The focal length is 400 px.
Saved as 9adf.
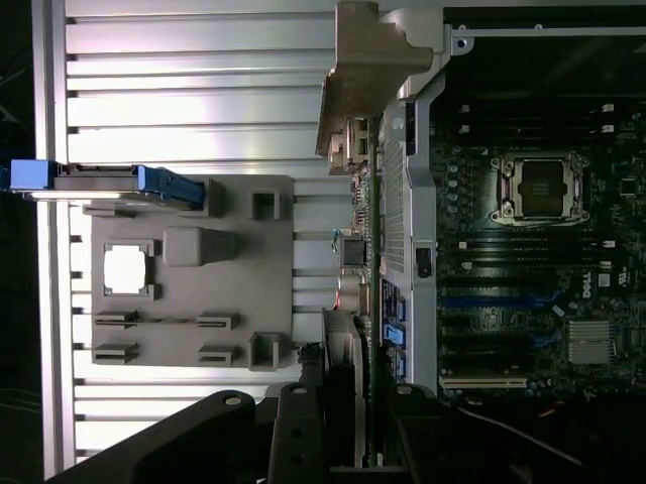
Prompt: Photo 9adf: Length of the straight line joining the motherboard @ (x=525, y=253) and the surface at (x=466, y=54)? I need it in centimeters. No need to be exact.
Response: About 23 centimeters.

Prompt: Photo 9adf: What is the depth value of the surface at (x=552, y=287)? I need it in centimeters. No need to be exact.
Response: 41 centimeters or so.

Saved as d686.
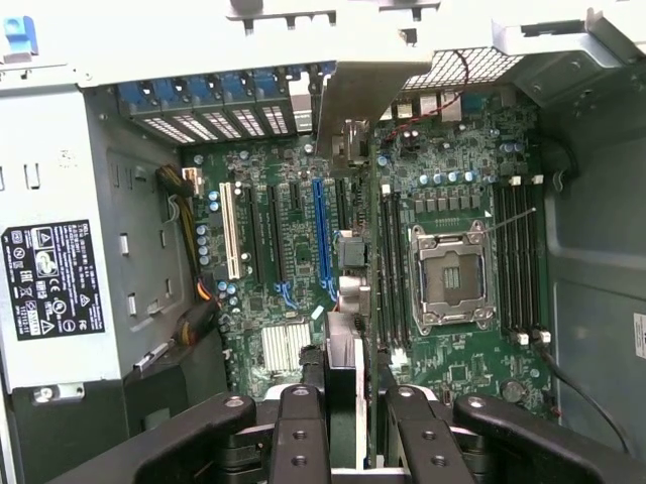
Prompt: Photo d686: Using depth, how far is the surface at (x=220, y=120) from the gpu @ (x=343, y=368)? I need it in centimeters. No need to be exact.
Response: Approximately 22 centimeters.

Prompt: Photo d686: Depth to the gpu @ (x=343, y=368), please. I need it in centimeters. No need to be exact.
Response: That's 12 centimeters.

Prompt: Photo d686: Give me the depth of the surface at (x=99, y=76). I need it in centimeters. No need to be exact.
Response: The surface at (x=99, y=76) sits about 21 centimeters away.

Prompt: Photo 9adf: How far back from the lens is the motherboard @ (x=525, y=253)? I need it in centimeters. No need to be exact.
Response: About 40 centimeters.

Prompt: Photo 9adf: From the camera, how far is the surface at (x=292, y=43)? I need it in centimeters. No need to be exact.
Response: About 42 centimeters from the camera.

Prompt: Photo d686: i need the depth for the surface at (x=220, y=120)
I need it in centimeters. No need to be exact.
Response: Approximately 29 centimeters.

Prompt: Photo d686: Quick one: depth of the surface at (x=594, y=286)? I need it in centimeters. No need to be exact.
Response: Its depth is about 31 centimeters.

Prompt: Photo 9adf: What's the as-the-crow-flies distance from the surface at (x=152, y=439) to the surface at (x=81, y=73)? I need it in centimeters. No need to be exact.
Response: About 48 centimeters.

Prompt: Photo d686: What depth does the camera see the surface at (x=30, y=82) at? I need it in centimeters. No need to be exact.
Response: The depth is 21 centimeters.

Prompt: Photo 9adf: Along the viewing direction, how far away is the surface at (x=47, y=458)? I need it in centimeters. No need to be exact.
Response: 44 centimeters, roughly.

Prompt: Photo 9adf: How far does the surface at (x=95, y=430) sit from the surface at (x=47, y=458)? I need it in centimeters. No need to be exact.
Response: About 6 centimeters.

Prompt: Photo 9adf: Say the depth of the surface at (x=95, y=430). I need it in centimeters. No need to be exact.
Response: Roughly 44 centimeters.

